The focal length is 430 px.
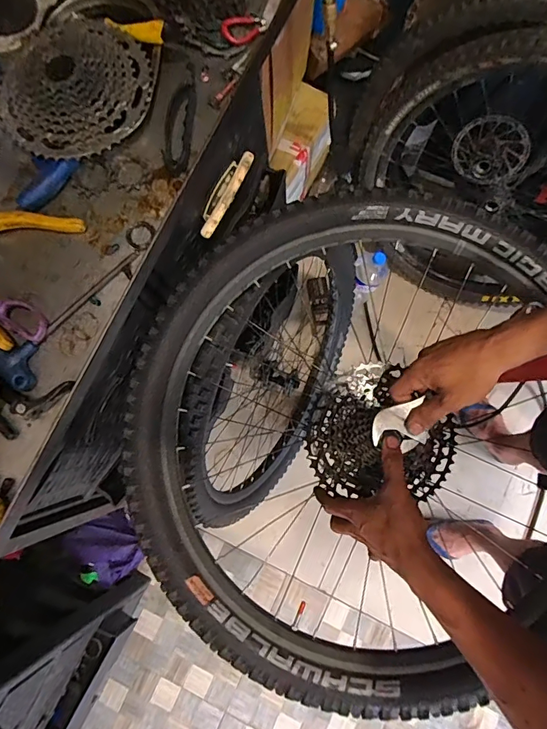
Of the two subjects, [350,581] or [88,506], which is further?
[350,581]

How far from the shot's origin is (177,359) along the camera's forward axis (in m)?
0.597

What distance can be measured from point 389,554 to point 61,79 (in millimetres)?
618

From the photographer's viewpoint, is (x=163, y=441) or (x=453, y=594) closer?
(x=453, y=594)

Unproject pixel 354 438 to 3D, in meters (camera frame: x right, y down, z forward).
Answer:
(0.103, 0.094, 0.546)

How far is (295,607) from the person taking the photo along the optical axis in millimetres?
1184

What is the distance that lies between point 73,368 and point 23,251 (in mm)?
157

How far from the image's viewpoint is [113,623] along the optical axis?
103.9 cm

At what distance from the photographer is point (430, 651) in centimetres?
54.9

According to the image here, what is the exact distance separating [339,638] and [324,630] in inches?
1.84

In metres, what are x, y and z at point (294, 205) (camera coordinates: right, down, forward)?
(0.031, -0.226, 0.605)

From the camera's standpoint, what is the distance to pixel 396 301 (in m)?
1.317

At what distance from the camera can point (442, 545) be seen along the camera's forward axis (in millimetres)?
1178

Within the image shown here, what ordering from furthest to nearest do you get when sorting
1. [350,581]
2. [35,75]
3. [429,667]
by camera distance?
1. [350,581]
2. [429,667]
3. [35,75]

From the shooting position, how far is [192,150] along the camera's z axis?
502 mm

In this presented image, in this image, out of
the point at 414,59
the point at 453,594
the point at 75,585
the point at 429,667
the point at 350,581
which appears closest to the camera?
the point at 453,594

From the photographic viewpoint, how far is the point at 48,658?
78.4 centimetres

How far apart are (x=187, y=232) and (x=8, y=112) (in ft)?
0.772

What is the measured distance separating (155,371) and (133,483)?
0.150 m

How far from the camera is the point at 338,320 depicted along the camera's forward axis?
1154mm

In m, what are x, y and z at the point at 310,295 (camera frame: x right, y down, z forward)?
(0.111, -0.206, 1.275)

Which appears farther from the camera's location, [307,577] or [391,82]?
[307,577]

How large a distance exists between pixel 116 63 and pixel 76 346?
0.321 metres
